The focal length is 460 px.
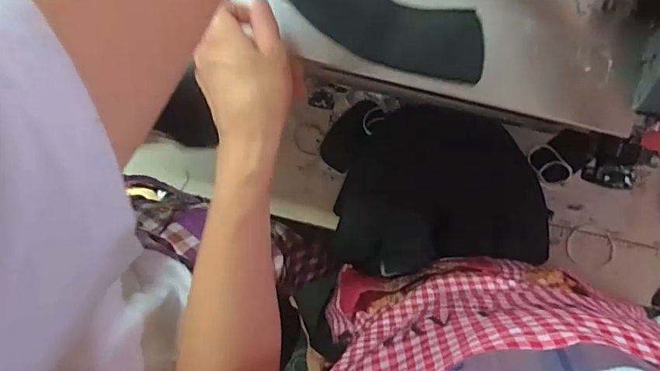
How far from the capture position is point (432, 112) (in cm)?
53.0

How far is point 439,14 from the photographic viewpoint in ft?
1.167

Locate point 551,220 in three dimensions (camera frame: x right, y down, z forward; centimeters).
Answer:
(25.6, 4.0, 53.2)

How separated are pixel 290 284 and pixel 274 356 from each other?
282 mm

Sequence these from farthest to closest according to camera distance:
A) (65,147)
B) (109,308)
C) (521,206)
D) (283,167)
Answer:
(283,167), (521,206), (109,308), (65,147)

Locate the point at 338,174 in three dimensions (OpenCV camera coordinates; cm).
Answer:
(1.0, -1.4, 57.5)

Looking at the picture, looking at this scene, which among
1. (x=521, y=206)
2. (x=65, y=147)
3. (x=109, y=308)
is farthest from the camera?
(x=521, y=206)

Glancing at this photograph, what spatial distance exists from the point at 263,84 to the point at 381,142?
0.262m

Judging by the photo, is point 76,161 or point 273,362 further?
point 273,362

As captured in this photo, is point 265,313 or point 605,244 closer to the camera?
point 265,313

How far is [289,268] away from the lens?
59.9cm

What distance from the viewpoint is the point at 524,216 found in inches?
19.40

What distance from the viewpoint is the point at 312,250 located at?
2.028ft

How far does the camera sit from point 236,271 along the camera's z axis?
31.0 cm

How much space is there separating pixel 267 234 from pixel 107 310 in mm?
114

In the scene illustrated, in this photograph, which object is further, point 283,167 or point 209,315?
point 283,167

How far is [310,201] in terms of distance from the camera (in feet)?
1.910

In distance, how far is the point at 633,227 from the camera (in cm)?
52.0

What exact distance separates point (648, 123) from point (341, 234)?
1.085 feet

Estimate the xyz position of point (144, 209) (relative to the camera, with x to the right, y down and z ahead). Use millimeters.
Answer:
(-197, 25, 488)

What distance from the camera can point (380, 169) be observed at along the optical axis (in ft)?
1.794

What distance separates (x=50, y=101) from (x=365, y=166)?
439 millimetres

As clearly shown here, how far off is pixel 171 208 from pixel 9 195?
0.383 m
